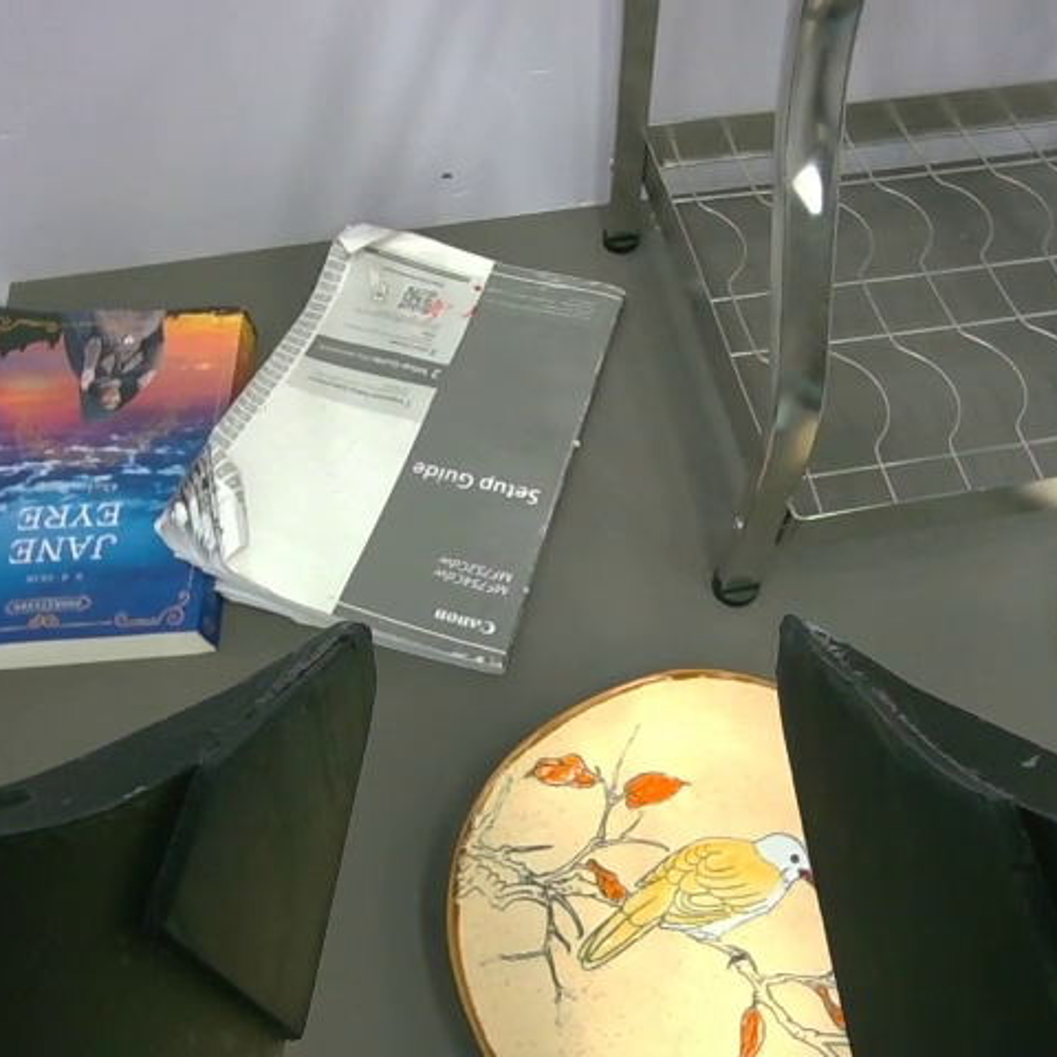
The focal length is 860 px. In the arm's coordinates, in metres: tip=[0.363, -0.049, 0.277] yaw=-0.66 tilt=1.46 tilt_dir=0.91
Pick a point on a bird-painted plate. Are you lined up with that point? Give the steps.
Bird-painted plate: at (635, 908)
Where the gripper would land if lowered straight down: (579, 908)
Gap right in the picture ≈ 0.023 m
Gap up in the picture ≈ 0.000 m
Picture right, in the arm's axes = (cos(yaw), sin(yaw)) = (cos(-0.66), sin(-0.66)) = (0.790, -0.613)
Picture up, in the arm's axes = (-sin(yaw), cos(yaw)) = (0.613, 0.790)
Move = gap right · picture right + gap up · picture up = 0.023 · (0.790, -0.613) + 0.000 · (0.613, 0.790) = (0.018, -0.014) m
New position = tip + move = (0.363, -0.049) + (0.018, -0.014) = (0.381, -0.063) m
Length of the move = √(0.018² + (-0.014)²) = 0.023 m
Lined up (within 0.02 m)? 0.023 ≥ 0.02, so no
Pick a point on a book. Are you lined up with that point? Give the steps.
Book: at (82, 412)
Where the gripper would land if lowered straight down: (579, 908)
Gap right in the picture ≈ -0.269 m
Gap up in the picture ≈ 0.243 m
Picture right, in the arm's axes = (cos(yaw), sin(yaw)) = (cos(-0.66), sin(-0.66)) = (0.790, -0.613)
Picture up, in the arm's axes = (-sin(yaw), cos(yaw)) = (0.613, 0.790)
Move = gap right · picture right + gap up · picture up = -0.269 · (0.790, -0.613) + 0.243 · (0.613, 0.790) = (-0.064, 0.357) m
New position = tip + move = (0.363, -0.049) + (-0.064, 0.357) = (0.299, 0.308) m
Length of the move = √((-0.064)² + 0.357²) = 0.363 m
Lined up (within 0.02 m)? 0.363 ≥ 0.02, so no
